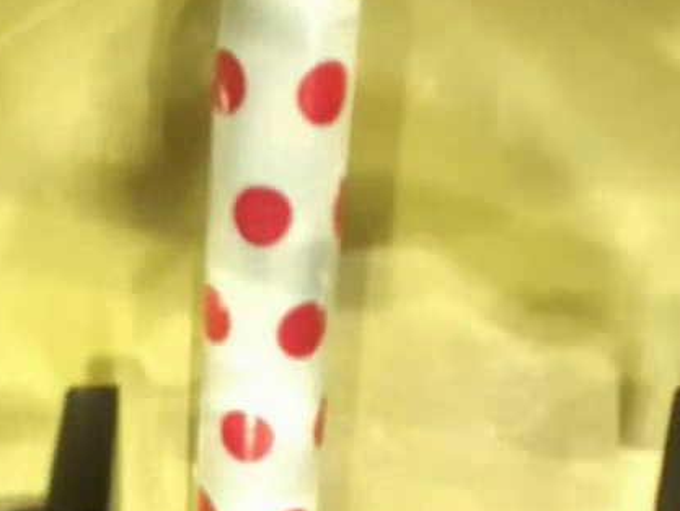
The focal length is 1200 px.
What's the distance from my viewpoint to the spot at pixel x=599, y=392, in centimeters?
approximately 17.7 cm

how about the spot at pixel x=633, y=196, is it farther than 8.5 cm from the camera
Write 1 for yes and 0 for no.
1

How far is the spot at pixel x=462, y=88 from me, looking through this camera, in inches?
approximately 6.2 in

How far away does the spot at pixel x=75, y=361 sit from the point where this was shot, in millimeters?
approximately 164 mm

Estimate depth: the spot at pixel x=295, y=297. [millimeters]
approximately 155 mm

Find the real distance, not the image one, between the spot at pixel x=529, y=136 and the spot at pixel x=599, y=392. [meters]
approximately 0.040 m

